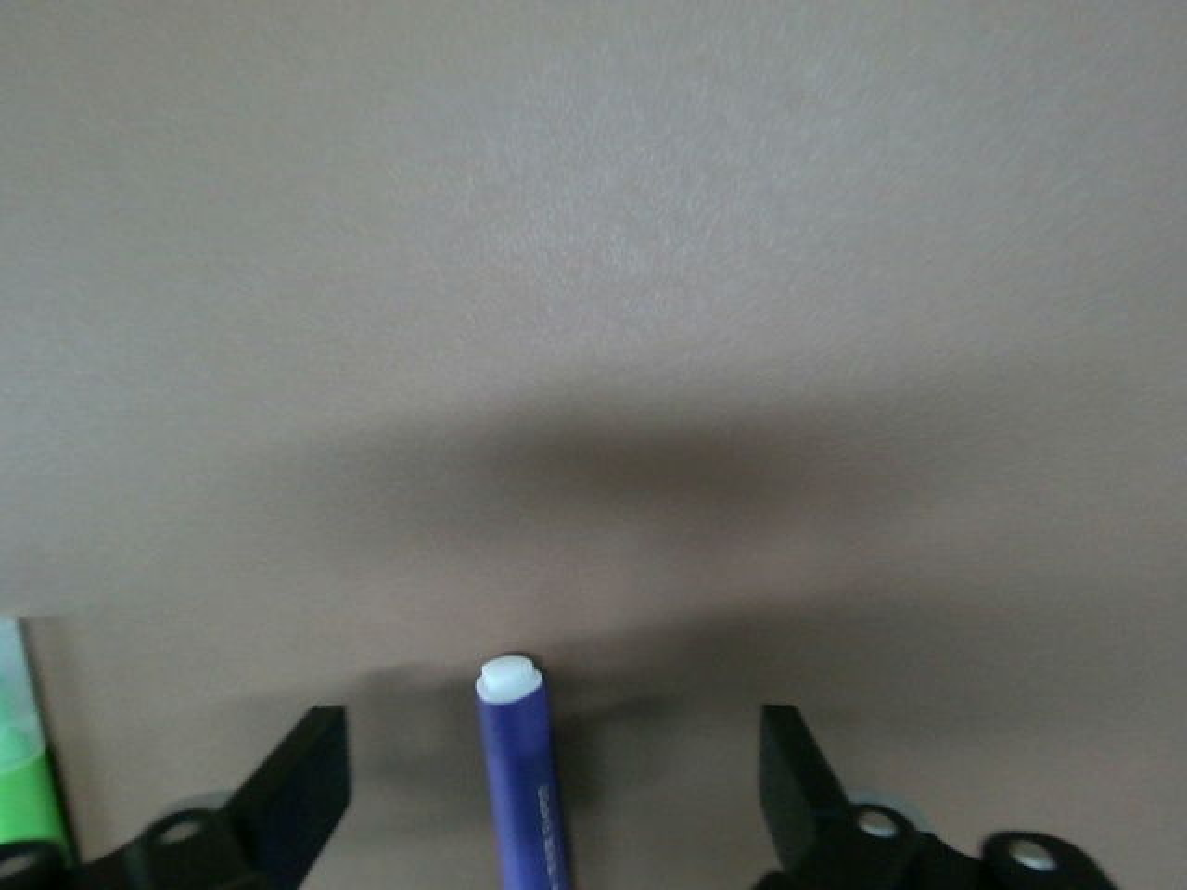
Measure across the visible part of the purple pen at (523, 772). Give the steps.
Real size ≈ 1.4 cm
Edges: (489, 777), (555, 769)
Apparent size = √((555 - 489)² + (777 - 769)²) = 66 px
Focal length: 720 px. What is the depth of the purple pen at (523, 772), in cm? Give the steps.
Distance = focal length × real size / apparent size = 720 × 1.4 / 66 = 15.3 cm
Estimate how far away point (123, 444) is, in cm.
15.8
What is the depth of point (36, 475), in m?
0.162
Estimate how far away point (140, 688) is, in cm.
17.1
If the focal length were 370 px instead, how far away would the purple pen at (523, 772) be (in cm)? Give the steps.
Distance = focal length × real size / apparent size = 370 × 1.4 / 66 = 7.8 cm
